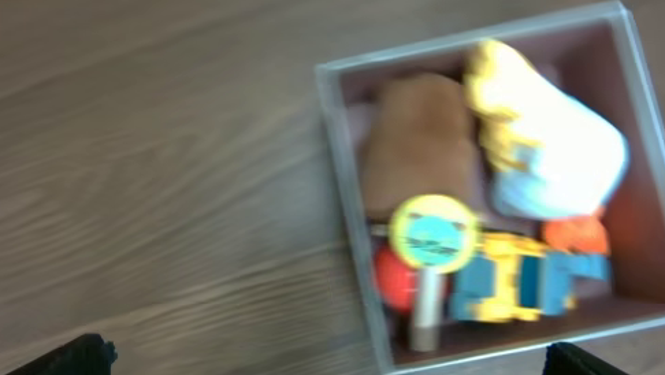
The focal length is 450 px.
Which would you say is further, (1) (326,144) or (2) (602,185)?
(1) (326,144)

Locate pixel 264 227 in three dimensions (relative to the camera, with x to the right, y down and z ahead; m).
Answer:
(-0.055, 0.033, 0.359)

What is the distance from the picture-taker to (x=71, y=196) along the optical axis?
367mm

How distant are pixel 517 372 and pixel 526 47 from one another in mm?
242

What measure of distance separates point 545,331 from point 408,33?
24.8 centimetres

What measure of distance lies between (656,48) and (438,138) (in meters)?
0.232

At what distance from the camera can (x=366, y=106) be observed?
35.1 cm

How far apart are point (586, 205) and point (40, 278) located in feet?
1.376

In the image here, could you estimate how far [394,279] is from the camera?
0.288 meters

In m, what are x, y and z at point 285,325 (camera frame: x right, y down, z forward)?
(-0.038, 0.109, 0.350)

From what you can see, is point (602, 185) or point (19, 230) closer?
point (602, 185)

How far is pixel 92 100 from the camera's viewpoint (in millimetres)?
375

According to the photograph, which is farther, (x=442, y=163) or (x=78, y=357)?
(x=442, y=163)

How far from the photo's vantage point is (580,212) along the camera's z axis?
0.972ft

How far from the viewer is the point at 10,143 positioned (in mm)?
374

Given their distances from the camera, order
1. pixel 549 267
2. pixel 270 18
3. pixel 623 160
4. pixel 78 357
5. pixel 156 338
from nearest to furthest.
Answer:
1. pixel 78 357
2. pixel 549 267
3. pixel 623 160
4. pixel 156 338
5. pixel 270 18

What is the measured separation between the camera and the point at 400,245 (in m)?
0.284

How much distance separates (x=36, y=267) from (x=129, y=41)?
0.671ft

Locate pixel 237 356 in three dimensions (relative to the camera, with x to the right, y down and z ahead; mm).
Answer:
(-76, 134, 348)

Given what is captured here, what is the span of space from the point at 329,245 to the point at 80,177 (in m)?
0.216

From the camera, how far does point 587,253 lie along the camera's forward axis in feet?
0.953

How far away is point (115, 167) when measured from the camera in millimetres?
368

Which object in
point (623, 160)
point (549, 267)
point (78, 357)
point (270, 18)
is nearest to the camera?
point (78, 357)
